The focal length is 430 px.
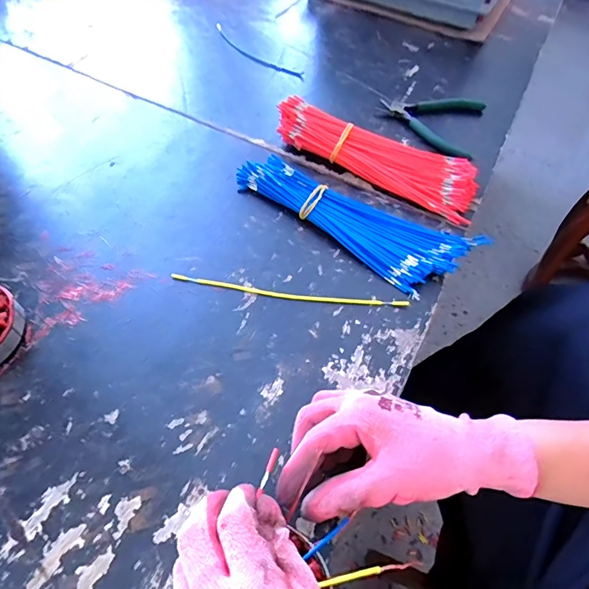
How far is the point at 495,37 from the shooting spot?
0.745 meters

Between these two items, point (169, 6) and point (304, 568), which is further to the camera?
point (169, 6)

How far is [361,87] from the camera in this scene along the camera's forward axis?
634 millimetres

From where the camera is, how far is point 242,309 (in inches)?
15.89

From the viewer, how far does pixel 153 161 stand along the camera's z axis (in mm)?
512

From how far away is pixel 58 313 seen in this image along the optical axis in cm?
39.2

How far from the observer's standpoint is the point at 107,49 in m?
0.648

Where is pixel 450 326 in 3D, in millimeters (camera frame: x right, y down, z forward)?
(384, 80, 1057)

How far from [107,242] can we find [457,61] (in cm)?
62.2

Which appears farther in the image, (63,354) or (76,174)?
(76,174)

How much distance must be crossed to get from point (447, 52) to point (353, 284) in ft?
1.745

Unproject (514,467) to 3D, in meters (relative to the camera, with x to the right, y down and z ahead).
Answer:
(0.132, 0.103, 0.257)

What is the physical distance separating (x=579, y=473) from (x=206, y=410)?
263mm

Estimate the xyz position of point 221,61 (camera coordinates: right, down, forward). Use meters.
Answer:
(-0.113, -0.359, 0.661)

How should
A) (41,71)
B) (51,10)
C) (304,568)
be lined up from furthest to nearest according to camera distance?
(51,10), (41,71), (304,568)

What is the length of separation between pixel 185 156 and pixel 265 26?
0.368m

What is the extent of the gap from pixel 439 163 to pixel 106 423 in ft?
1.422

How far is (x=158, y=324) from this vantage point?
0.391 m

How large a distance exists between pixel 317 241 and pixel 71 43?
525mm

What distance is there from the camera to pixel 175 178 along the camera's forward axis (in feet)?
1.639

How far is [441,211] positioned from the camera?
0.482m

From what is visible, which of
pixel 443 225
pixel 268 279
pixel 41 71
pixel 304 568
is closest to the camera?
pixel 304 568

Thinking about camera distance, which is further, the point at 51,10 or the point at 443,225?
the point at 51,10
